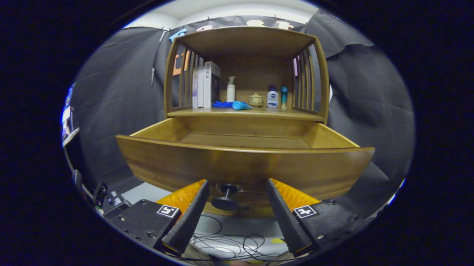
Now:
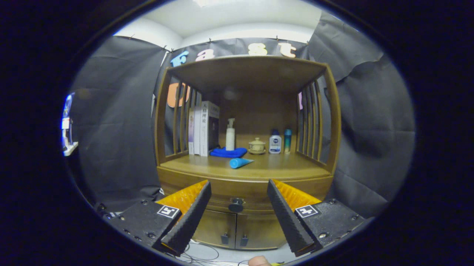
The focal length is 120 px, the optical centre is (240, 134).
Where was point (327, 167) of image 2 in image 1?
[320, 114]
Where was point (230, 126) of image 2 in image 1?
[231, 83]
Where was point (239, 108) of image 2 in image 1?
[239, 69]
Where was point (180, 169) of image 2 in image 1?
[187, 113]
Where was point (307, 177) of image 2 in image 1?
[301, 116]
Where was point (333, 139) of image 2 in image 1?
[322, 89]
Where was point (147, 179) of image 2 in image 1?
hidden
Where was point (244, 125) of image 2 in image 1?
[243, 82]
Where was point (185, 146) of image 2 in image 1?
[189, 101]
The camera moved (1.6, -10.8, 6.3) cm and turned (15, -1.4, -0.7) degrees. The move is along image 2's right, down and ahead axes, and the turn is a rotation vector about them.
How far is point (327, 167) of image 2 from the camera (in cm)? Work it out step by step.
In image 1: (320, 114)
Lens distortion: too large to triangulate
Estimated depth ≈ 27.8 cm
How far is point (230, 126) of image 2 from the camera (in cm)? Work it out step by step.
In image 1: (231, 83)
Lens distortion: too large to triangulate
Estimated depth ≈ 60.6 cm
